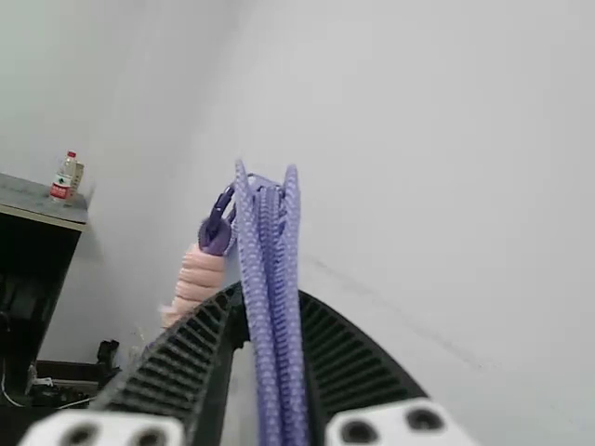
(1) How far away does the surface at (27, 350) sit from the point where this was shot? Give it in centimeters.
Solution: 148.6cm
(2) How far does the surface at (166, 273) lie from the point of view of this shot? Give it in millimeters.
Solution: 1259mm
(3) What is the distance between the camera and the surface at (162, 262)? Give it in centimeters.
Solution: 130.6cm
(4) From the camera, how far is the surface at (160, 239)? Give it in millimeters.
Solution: 1353mm
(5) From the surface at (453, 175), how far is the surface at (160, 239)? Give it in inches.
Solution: 40.2in
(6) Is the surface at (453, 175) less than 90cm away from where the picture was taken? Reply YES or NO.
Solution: YES
